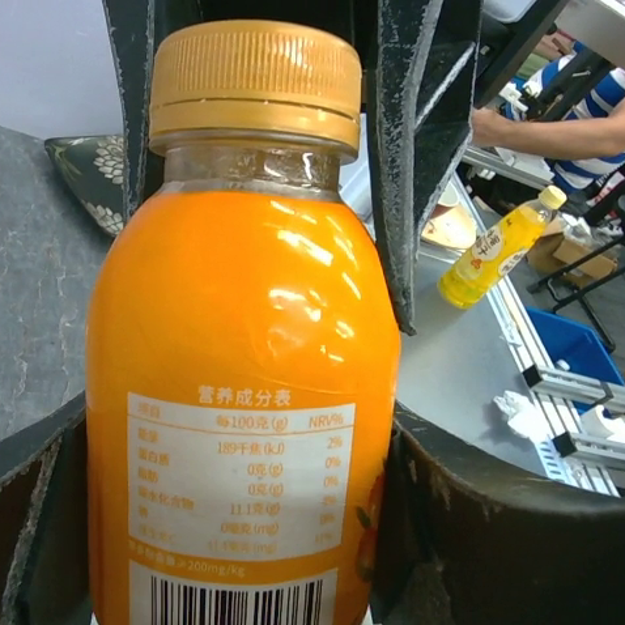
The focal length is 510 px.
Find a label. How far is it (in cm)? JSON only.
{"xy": [229, 484], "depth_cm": 8.1}
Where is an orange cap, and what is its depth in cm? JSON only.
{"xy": [245, 75], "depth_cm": 8.2}
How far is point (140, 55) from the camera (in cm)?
11.3
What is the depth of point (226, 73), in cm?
8.3
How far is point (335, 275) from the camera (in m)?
0.083
